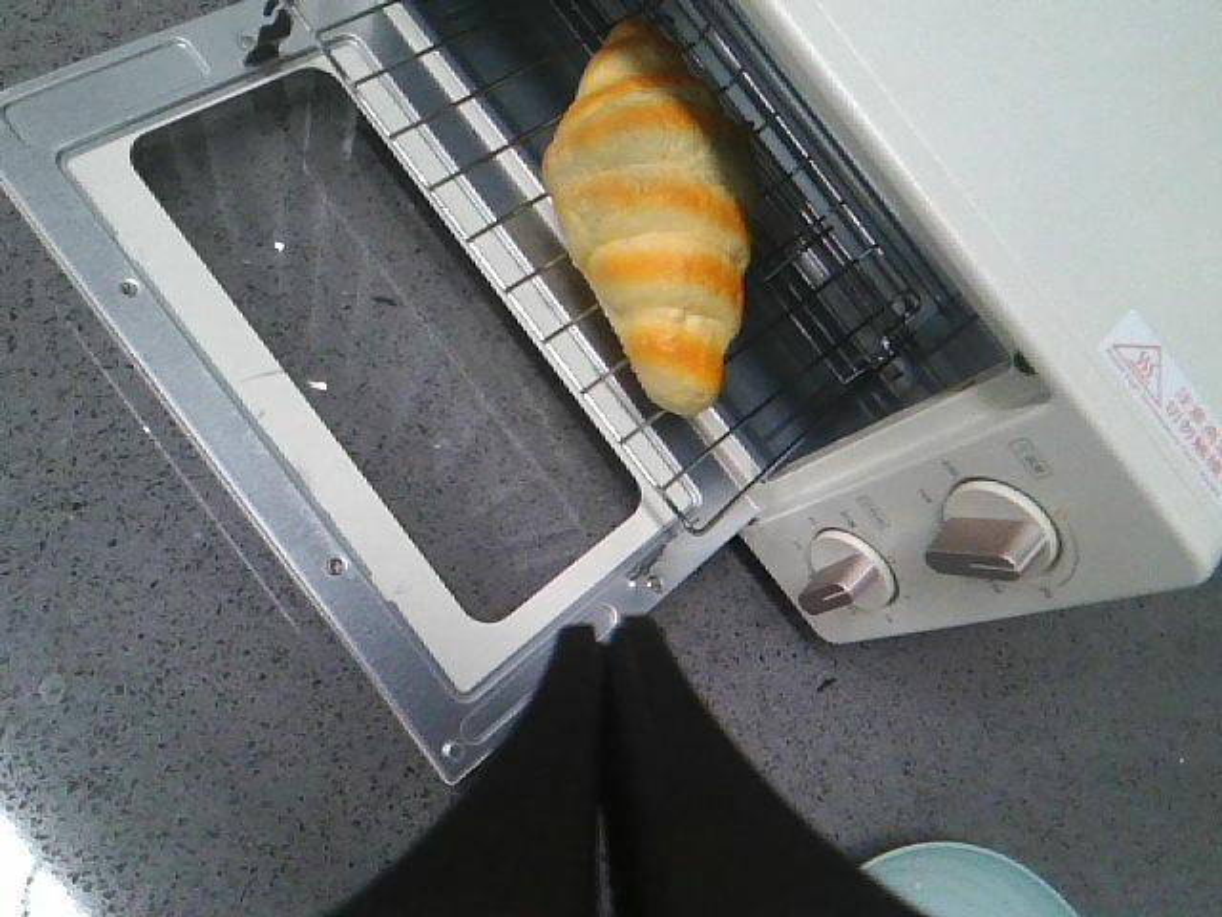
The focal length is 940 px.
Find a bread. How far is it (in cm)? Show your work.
Location: (646, 167)
Edges: (586, 67), (735, 332)
Size in pixels = √((735 − 586)² + (332 − 67)²) = 304 px
True size ≈ 11.4 cm
Distance = focal length × true size / size in pixels = 940 × 11.4 / 304 = 35.2 cm
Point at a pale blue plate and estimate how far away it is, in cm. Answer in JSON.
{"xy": [948, 879], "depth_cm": 41.4}
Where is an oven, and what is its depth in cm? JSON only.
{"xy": [961, 428], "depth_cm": 28.6}
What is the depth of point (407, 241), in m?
0.41
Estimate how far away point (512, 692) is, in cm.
33.9
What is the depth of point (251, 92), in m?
0.37
